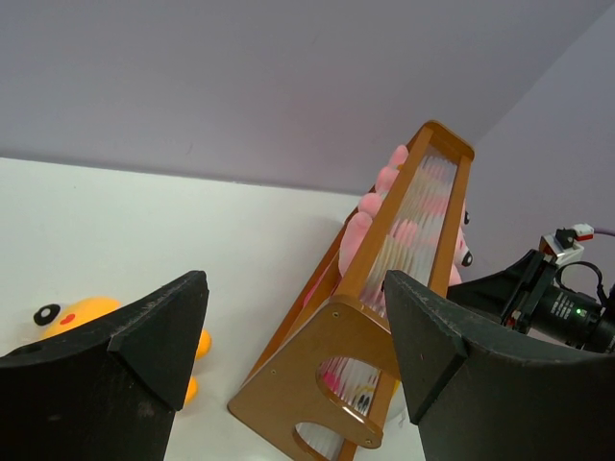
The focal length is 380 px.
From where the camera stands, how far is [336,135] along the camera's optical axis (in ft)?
2.543

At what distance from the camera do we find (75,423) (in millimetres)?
67

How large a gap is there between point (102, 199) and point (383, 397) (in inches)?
20.44

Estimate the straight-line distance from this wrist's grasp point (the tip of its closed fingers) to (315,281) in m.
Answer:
0.543

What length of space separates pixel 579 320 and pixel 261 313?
429 mm

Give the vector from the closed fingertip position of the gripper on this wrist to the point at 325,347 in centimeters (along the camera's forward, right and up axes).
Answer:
(19.1, 1.9, -8.5)

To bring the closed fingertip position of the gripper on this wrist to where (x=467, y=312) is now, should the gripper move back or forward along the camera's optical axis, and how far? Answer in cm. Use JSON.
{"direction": "back", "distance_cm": 5.2}

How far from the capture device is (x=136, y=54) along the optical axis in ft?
1.711

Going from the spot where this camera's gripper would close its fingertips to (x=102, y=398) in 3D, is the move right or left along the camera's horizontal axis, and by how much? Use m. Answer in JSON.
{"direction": "left", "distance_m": 0.036}

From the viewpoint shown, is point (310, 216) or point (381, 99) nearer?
point (381, 99)

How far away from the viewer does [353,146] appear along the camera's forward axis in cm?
81.8

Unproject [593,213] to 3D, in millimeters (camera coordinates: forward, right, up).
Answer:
(735, 559, 44)

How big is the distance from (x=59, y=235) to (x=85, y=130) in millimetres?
174

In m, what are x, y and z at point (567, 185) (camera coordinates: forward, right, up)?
(0.773, 0.534, 0.104)

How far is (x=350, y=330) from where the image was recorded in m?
0.317

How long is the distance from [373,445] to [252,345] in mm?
240

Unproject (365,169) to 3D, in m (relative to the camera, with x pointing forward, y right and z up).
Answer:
(0.893, 0.131, 0.158)

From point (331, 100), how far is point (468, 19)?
274 mm

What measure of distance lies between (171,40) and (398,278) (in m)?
0.534

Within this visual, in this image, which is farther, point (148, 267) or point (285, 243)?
point (285, 243)

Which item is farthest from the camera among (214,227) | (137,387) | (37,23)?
(214,227)

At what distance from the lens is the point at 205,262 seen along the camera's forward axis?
2.050 ft

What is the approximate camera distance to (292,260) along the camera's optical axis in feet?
2.356

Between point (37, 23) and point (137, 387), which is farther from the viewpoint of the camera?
point (37, 23)

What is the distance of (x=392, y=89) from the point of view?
2.373 feet

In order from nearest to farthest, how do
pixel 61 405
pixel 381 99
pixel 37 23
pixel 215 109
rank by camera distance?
pixel 61 405, pixel 37 23, pixel 215 109, pixel 381 99

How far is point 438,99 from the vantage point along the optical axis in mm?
785
